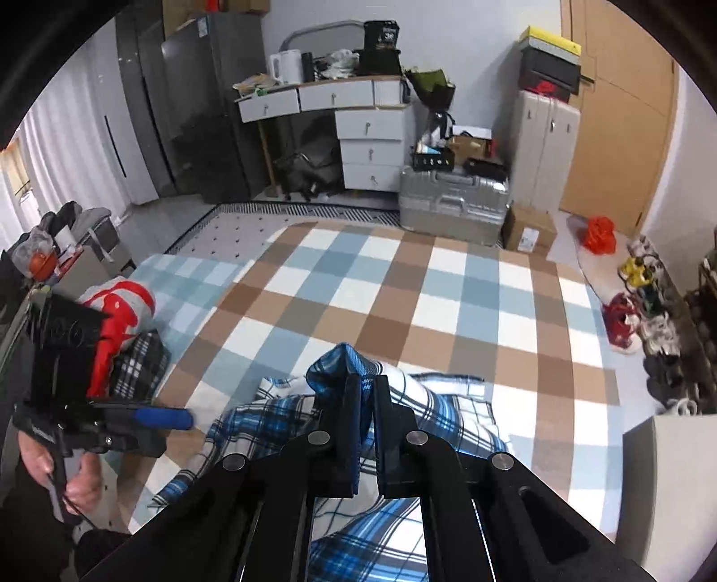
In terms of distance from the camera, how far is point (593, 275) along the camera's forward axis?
3.606 ft

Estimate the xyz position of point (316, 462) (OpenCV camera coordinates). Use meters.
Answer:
(-0.015, 0.048, 0.076)

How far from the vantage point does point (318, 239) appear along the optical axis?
0.562 m

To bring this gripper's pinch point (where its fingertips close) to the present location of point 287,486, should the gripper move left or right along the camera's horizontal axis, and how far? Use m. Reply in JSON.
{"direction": "left", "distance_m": 0.022}

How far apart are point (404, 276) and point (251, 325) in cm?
26.9

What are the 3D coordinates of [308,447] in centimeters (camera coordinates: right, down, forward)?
(-1.8, 4.4, 7.9)

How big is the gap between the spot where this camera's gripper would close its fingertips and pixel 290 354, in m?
0.277

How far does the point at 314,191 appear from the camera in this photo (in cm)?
155.3

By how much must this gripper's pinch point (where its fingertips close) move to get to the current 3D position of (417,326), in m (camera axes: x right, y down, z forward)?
(0.077, -0.010, 0.275)

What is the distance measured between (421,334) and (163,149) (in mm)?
2274

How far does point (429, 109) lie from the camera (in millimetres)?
1176

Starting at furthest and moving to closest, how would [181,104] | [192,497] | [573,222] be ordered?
[573,222]
[181,104]
[192,497]

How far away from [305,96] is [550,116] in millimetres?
1186

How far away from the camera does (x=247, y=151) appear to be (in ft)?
4.572

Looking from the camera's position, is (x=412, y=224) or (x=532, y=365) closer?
(x=532, y=365)

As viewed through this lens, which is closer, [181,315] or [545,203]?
[181,315]

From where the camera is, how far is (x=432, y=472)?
66mm

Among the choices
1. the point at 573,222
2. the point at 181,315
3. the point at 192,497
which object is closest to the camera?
the point at 192,497

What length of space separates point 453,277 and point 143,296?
1.852 feet

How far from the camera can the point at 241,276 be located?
50.2 centimetres

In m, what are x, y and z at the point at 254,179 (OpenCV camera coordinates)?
(-0.710, -0.833, 1.555)

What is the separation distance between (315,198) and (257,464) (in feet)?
5.578

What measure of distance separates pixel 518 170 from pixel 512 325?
1133 millimetres

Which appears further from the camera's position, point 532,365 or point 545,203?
point 545,203

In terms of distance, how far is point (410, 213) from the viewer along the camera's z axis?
1.207 metres

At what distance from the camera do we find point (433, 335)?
0.392 metres

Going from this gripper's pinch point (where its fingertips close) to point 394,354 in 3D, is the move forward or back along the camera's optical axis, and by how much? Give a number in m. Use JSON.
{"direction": "forward", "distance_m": 0.246}
